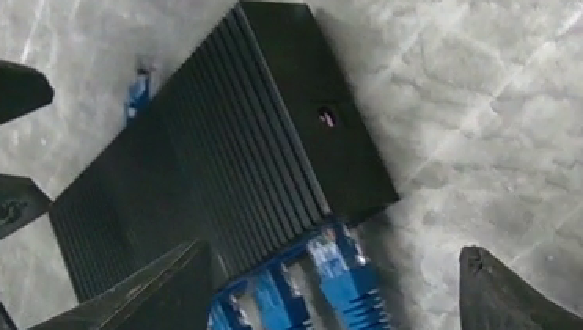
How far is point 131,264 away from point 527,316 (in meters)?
0.17

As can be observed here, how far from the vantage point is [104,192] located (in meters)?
0.25

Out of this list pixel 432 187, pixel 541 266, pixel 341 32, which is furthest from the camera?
pixel 341 32

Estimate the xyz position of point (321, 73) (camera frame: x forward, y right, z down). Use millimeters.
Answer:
(194, 9, -26)

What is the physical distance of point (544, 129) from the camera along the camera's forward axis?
0.16 m

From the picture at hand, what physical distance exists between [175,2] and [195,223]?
0.10m

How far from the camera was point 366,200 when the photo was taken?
182 millimetres

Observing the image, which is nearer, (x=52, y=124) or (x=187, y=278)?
(x=187, y=278)

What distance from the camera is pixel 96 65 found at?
31.2 cm

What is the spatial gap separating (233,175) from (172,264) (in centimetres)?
7.0

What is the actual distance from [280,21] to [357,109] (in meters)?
0.03

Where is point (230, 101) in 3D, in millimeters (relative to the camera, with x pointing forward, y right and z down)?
(196, -17, -18)

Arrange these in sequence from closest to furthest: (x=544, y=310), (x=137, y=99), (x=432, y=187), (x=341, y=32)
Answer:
1. (x=544, y=310)
2. (x=432, y=187)
3. (x=341, y=32)
4. (x=137, y=99)

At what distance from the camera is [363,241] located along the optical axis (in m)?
0.20

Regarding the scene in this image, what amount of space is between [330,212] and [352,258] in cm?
2.2

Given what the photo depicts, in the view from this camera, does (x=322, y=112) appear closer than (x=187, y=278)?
No

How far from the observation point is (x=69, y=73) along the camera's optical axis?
33.2 centimetres

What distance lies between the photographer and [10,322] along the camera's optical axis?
0.41 meters

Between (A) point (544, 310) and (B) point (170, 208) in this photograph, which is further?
(B) point (170, 208)

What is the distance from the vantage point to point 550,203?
156 millimetres

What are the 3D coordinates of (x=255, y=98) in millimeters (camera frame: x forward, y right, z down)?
(188, -9, -18)

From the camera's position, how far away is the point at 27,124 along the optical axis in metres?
0.37

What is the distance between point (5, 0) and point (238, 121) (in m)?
0.24
